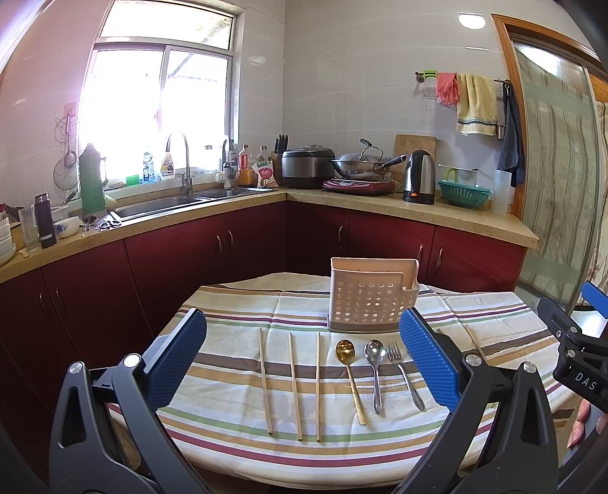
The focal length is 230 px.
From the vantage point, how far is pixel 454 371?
0.061 m

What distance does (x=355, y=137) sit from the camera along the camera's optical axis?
4.720 ft

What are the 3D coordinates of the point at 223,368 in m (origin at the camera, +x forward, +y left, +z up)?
(0.365, 0.145, -0.222)

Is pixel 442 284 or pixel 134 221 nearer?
pixel 134 221

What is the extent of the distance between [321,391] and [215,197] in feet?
3.594

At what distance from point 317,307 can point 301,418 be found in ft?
0.981

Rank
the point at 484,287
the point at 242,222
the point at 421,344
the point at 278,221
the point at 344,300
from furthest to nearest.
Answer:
the point at 278,221 > the point at 242,222 > the point at 484,287 > the point at 344,300 > the point at 421,344

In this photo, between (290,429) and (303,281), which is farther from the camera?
(303,281)

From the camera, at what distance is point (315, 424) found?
0.876ft

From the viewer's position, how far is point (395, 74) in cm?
110.5

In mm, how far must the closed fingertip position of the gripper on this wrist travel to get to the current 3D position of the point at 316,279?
608

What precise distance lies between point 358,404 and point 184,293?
0.761 meters

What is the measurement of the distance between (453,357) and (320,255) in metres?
1.066

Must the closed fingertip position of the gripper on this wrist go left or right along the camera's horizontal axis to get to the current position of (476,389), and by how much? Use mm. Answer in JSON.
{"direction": "right", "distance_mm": 54}

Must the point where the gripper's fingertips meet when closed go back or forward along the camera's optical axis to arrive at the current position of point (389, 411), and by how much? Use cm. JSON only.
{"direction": "forward", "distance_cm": 14.7}

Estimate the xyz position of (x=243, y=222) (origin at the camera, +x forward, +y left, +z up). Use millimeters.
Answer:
(987, 261, 97)

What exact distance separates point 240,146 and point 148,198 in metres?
0.689

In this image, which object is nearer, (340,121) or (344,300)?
(344,300)

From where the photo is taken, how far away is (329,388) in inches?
13.07

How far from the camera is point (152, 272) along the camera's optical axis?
2.289ft

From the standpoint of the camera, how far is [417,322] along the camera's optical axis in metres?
0.093

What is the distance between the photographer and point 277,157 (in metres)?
1.435

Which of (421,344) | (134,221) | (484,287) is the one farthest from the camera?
(484,287)

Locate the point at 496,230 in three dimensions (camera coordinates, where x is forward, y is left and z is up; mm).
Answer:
(592, -651, 50)

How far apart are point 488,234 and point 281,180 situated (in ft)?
3.803

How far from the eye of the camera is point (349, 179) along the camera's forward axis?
3.765 ft

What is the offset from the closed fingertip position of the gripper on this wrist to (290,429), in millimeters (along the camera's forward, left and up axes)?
(127, 18, -228)
